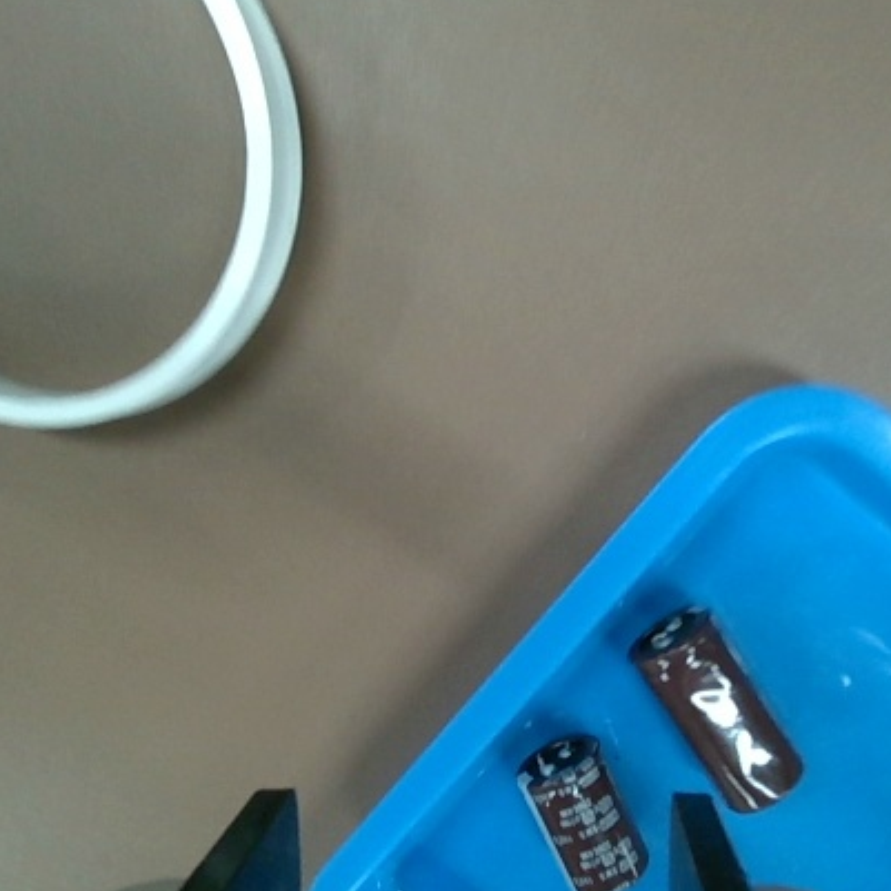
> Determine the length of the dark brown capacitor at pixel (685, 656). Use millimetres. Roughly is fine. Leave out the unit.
65
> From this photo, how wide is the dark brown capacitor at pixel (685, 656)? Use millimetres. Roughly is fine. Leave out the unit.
25
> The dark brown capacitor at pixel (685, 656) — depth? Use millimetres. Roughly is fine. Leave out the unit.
258
